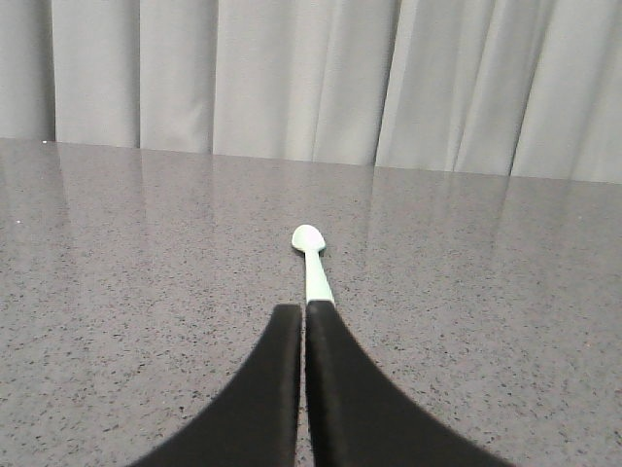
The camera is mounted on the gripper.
(1) Compute the depth of point (455, 127) in camera coordinates.
Solution: 31.4 inches
(2) Tell me how far into the scene point (530, 401) sits, measured from the camera.
Solution: 11.5 inches
(3) Checking: how far is point (503, 397) from my camera right now?
Solution: 11.5 inches
(4) If I'm looking through this camera, how far away is point (561, 305)?
Solution: 15.9 inches
(5) what is distance of point (55, 225) to the camera
Solution: 19.1 inches
(6) what is distance of point (332, 94) to the camera
Solution: 30.2 inches
(7) How far is point (52, 268) from where the picture was taken?
Solution: 15.9 inches
(8) Next, the distance between point (55, 225) and point (52, 268).
Solution: 3.9 inches
